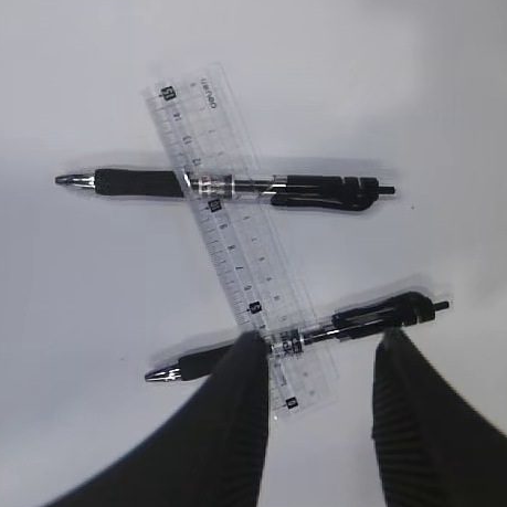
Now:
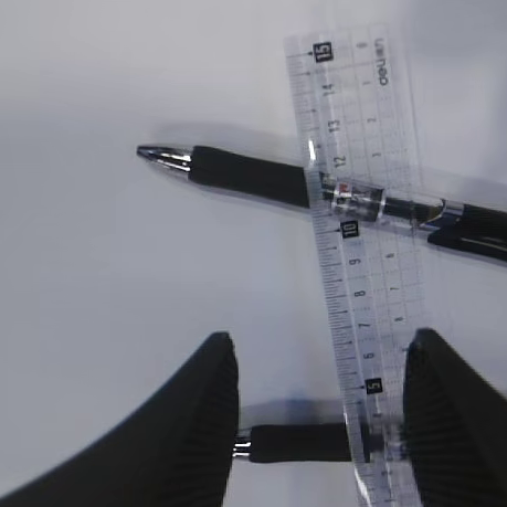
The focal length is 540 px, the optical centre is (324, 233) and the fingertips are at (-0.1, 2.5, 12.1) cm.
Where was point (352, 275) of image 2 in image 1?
[224, 236]
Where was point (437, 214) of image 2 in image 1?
[271, 185]
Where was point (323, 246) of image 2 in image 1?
[199, 221]
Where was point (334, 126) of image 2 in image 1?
[187, 140]
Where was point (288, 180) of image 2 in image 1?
[166, 181]
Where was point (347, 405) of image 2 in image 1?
[241, 325]
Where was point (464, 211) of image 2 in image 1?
[288, 180]
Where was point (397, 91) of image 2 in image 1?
[224, 110]
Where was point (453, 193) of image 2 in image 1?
[280, 169]
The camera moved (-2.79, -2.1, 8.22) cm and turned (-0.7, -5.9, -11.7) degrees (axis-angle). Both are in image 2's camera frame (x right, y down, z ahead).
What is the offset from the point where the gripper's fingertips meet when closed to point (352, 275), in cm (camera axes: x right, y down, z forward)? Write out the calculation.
Match in image 1: (224, 236)
Lens distortion: small
Without the rotation = (224, 236) rotated by (0.7, 5.9, 11.7) degrees = (282, 215)
Parallax in x = 282 - 352 = -70 px
Pixels from centre = 282 - 324 = -42 px
Depth = (focal length × move right - pixels from centre × move ahead) / parallax = (540 × (-2.79) - (-42) × 8.22) / (-70) = (-1506.6 - (-345.24)) / (-70) = -1161.36 / (-70) = 16.6 cm
Right of the camera = (x - centre x) × depth / focal length = (352 - 324) × 16.6 / 540 = 0.9 cm
Down from the camera = (y - centre y) × depth / focal length = (275 - 233) × 16.6 / 540 = 1.3 cm
From the fingertips = (right, down, depth) - fingertips = (0.9, 1.3, 16.6) - (-0.1, 2.5, 12.1) = (1.0, -1.2, 4.5) cm
Would closing now pinch that exact spot? no
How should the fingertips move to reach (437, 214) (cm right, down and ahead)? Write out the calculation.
Match in image 1: (271, 185)
Lens distortion: small
Without the rotation = (271, 185) rotated by (0.7, 5.9, 11.7) degrees = (338, 174)
Parallax in x = 338 - 437 = -99 px
Pixels from centre = 338 - 324 = 14 px
Depth = (focal length × move right - pixels from centre × move ahead) / parallax = (540 × (-2.79) - 14 × 8.22) / (-99) = (-1506.6 - 115.08) / (-99) = -1621.68 / (-99) = 16.4 cm
Right of the camera = (x - centre x) × depth / focal length = (437 - 324) × 16.4 / 540 = 3.4 cm
Down from the camera = (y - centre y) × depth / focal length = (214 - 233) × 16.4 / 540 = -0.6 cm
From the fingertips = (right, down, depth) - fingertips = (3.4, -0.6, 16.4) - (-0.1, 2.5, 12.1) = (3.5, -3.1, 4.3) cm
Would closing now pinch that exact spot? no
